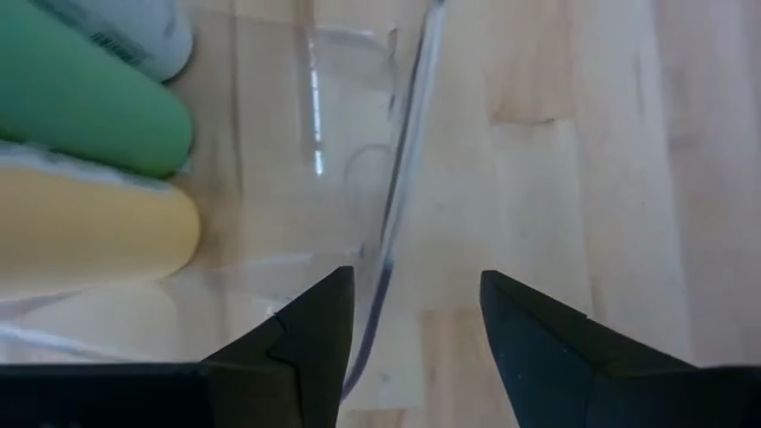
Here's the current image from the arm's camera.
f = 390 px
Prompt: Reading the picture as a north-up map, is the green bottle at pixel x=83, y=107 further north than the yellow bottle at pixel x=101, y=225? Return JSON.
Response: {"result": "yes"}

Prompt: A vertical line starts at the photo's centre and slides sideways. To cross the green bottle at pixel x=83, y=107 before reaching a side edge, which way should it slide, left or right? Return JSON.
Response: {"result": "left"}

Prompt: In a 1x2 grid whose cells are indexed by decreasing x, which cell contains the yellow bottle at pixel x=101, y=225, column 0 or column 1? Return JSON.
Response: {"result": "column 1"}

